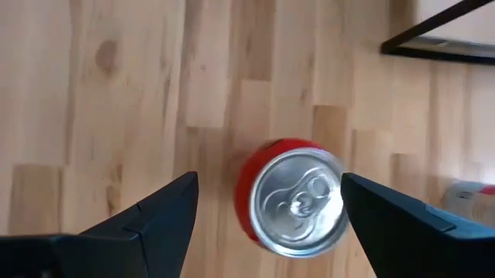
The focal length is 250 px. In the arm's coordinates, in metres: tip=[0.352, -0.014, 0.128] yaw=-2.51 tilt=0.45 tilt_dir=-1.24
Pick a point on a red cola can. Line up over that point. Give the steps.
Red cola can: at (294, 199)
Where the gripper would land: (270, 179)
Gap right in the image: about 0.012 m
Gap up in the image: about -0.010 m
Image right, in the arm's axes = (cos(yaw), sin(yaw)) = (cos(-2.51), sin(-2.51)) = (-0.807, -0.590)
Image up, in the arm's axes = (-sin(yaw), cos(yaw)) = (0.590, -0.807)
Move = gap right * image right + gap up * image up = 0.012 * (-0.807, -0.590) + (-0.010) * (0.590, -0.807) = (-0.016, 0.001) m
Goal = tip + move = (0.352, -0.014) + (-0.016, 0.001) = (0.336, -0.013) m
Length of the move = sqrt((-0.016)^2 + 0.001^2) = 0.016 m
Lined up before moving (within 0.02 m)? 0.016 < 0.02, so yes
